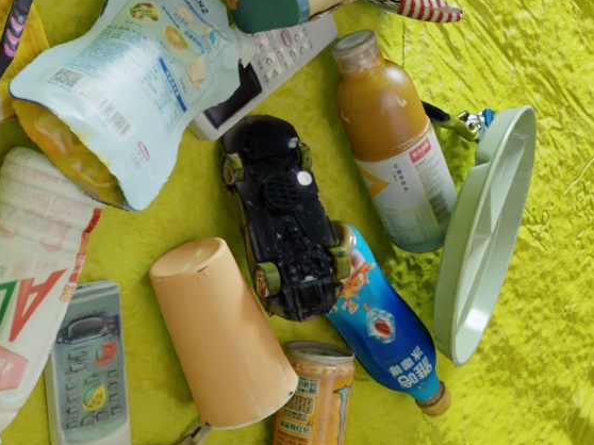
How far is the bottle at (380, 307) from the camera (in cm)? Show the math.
Edge pixels: (338, 246), (449, 406)
True size parallel to the image plane ≈ 16.2 cm
Size in the image = √((449 - 338)² + (406 - 246)²) = 195 px
Focal length ≈ 980 px
Depth = focal length · true size / size in the image = 980 · 16.2 / 195 = 81.4 cm
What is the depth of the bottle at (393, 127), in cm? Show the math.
Edge pixels: (354, 32), (433, 251)
True size parallel to the image plane ≈ 18.8 cm
Size in the image = √((433 - 354)² + (251 - 32)²) = 233 px
Depth = focal length · true size / size in the image = 980 · 18.8 / 233 = 79.1 cm
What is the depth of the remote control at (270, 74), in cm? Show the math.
Edge pixels: (192, 131), (332, 14)
True size parallel to the image plane ≈ 13.4 cm
Size in the image = √((332 - 192)² + (131 - 14)²) = 182 px
Depth = focal length · true size / size in the image = 980 · 13.4 / 182 = 72.2 cm
